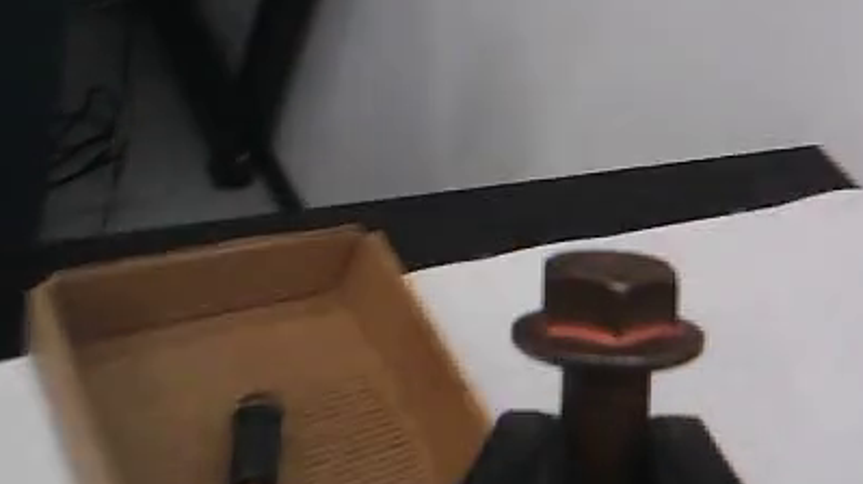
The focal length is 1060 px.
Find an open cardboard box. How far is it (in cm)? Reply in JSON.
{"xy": [195, 281], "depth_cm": 48.4}
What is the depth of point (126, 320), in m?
0.47
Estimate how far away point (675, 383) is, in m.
0.60
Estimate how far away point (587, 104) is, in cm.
111.3
